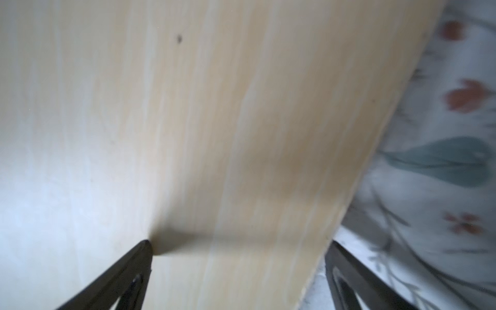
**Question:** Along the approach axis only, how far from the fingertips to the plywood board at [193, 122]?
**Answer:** ~0.5 inches

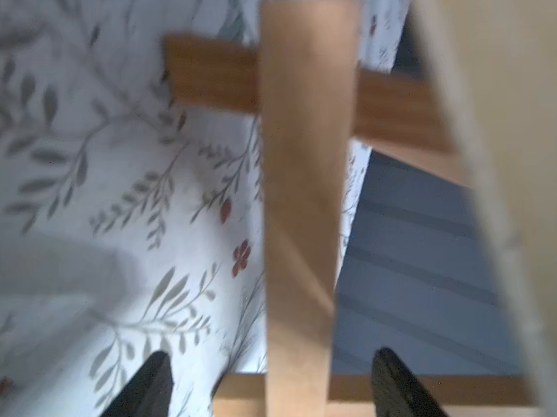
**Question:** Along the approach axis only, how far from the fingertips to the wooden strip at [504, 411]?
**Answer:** ~0.5 inches

